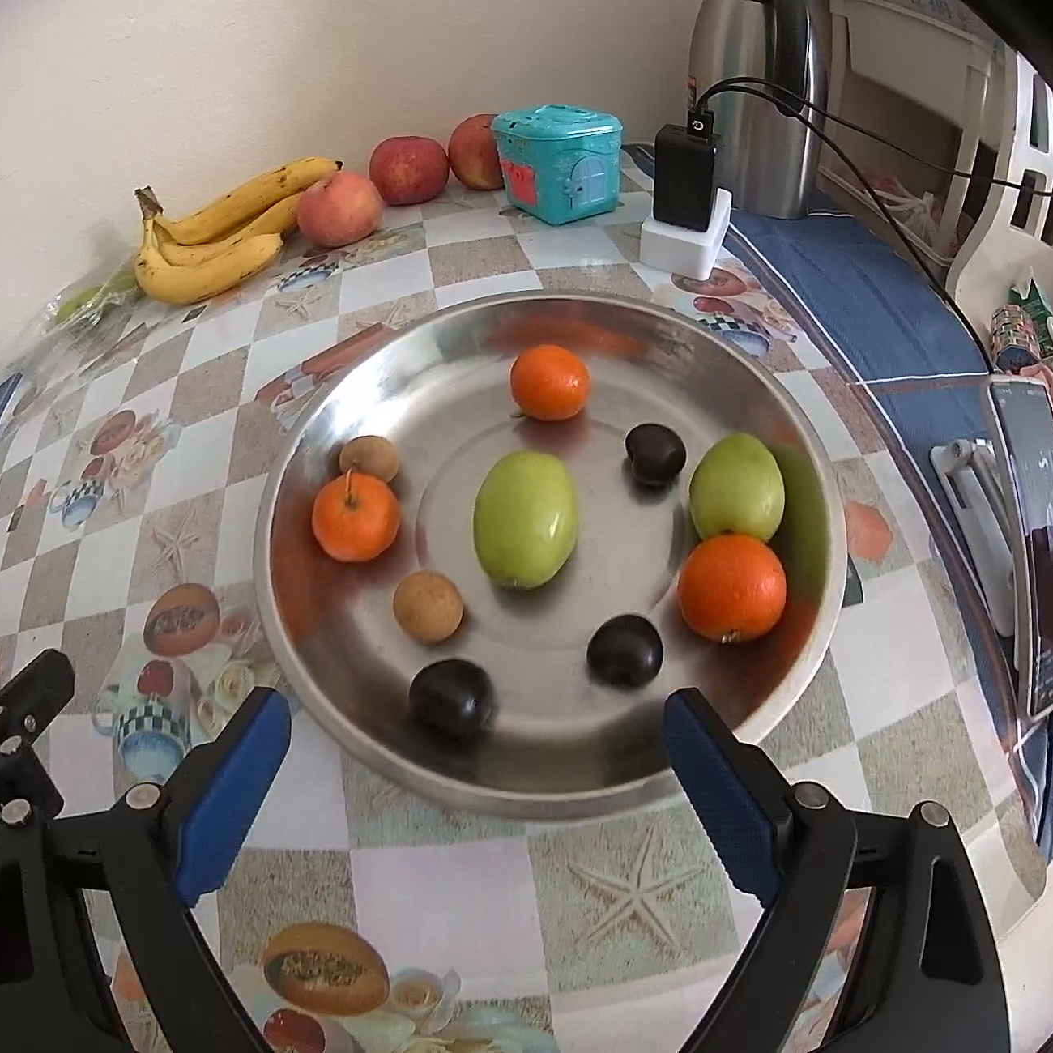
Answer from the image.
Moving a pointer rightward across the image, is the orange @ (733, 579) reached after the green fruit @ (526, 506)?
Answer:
yes
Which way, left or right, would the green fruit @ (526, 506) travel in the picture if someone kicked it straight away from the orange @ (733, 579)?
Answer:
left
